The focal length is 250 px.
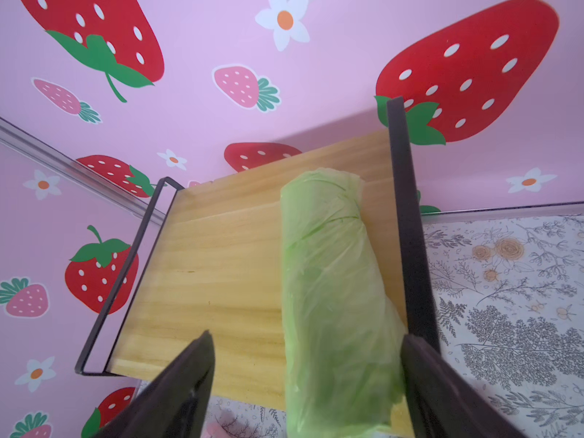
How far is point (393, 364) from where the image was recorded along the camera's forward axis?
0.094m

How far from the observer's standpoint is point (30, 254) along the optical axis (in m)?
0.577

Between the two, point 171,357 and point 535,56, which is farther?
point 535,56

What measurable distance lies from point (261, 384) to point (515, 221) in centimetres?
50.6

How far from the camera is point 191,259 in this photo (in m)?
0.260

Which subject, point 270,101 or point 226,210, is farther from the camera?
point 270,101

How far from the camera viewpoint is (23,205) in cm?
57.3

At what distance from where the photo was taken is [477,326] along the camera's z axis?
38.7 centimetres

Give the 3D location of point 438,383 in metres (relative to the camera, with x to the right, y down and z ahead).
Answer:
(0.045, 0.047, 0.073)

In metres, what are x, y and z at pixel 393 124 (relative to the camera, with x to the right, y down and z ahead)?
(0.074, -0.064, 0.174)

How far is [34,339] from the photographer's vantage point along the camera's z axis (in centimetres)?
57.7

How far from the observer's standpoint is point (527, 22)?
22.4cm

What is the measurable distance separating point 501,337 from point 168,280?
0.479 metres

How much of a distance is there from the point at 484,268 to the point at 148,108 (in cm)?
64.6

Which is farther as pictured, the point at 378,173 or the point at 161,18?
the point at 161,18

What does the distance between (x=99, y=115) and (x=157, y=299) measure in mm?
411

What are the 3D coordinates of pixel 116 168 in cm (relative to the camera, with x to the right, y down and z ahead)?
(-43.5, -11.9, 63.1)

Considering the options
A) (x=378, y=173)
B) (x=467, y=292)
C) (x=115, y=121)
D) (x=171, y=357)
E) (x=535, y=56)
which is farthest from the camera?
(x=115, y=121)

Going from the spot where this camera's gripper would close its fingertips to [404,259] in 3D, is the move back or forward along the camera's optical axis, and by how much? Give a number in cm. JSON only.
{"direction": "forward", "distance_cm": 3.4}

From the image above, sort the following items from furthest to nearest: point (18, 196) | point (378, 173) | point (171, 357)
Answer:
1. point (18, 196)
2. point (171, 357)
3. point (378, 173)

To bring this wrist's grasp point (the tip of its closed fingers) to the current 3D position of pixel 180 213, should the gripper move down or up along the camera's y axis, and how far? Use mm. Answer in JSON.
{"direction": "up", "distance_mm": 56}

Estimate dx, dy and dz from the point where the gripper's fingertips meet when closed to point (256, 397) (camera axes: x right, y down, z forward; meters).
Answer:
(-0.028, 0.059, 0.067)

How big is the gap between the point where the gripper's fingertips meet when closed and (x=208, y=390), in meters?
0.041

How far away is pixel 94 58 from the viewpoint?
1.231 ft

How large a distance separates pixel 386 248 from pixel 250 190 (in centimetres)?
15.9

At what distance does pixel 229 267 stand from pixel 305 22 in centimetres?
26.2

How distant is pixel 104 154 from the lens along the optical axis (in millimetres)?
590
